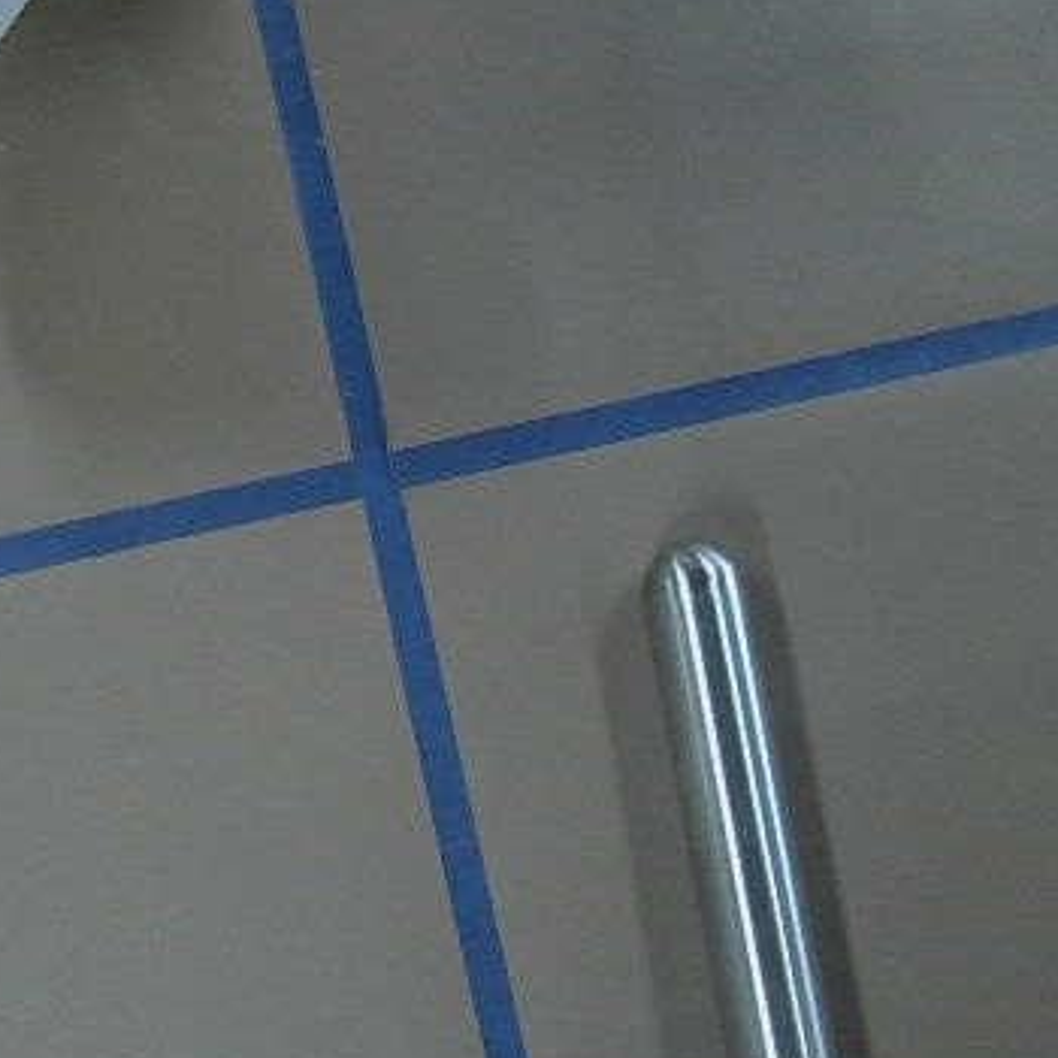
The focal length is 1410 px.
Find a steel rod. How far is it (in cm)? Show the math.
Location: (766, 947)
Opposite edges: (710, 955), (811, 935)
Size in the image = sqrt((811 - 710)**2 + (955 - 935)**2) = 103 px
True size ~ 2.4 cm
Depth = focal length * true size / size in the image = 1410 * 2.4 / 103 = 32.9 cm
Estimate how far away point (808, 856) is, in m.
0.35
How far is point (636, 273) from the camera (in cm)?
34.9
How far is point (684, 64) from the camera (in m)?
0.35
